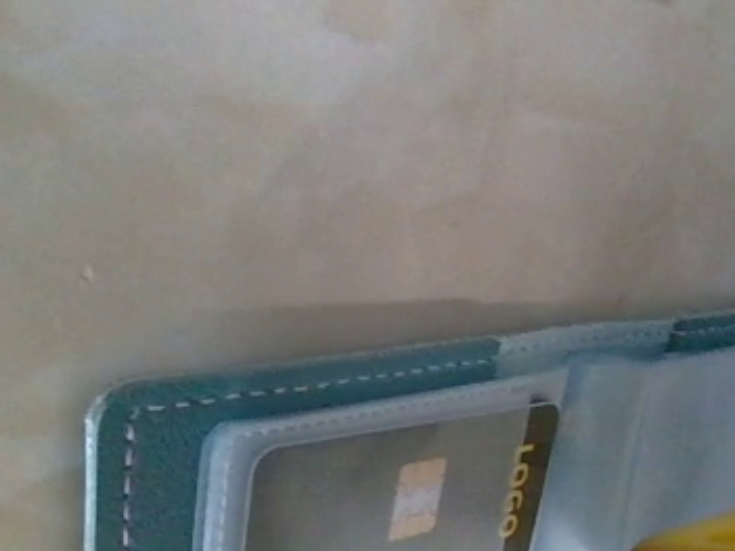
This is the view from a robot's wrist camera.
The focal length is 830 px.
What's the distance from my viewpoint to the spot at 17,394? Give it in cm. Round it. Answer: Maybe 8 centimetres.
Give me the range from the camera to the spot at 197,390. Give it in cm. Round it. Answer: I'd estimate 9 centimetres.
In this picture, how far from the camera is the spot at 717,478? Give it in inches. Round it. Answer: Depth: 6 inches.
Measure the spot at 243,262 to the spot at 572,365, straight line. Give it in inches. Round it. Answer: That's roughly 2 inches.
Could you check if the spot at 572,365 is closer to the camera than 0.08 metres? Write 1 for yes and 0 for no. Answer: 0
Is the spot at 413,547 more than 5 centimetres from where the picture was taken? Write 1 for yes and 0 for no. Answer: 1
